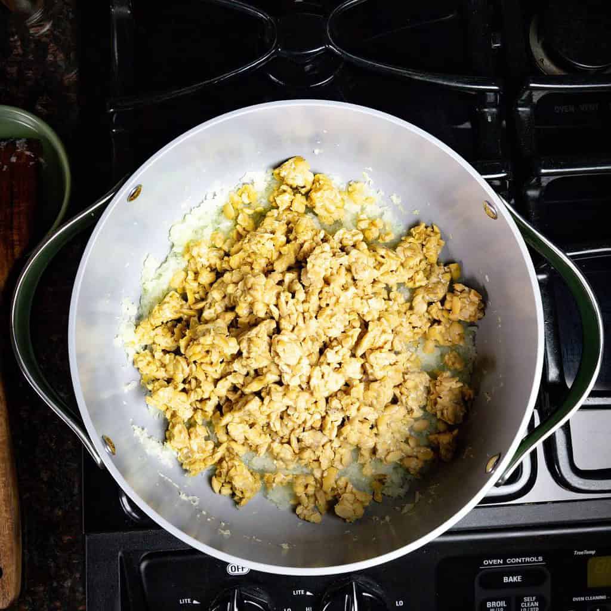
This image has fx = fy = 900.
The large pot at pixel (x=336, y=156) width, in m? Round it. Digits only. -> 0.29
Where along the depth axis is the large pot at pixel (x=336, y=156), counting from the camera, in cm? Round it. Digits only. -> 59
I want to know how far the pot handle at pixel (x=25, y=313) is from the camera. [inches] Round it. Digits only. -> 21
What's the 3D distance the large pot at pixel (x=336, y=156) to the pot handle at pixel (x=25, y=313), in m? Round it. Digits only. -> 0.22
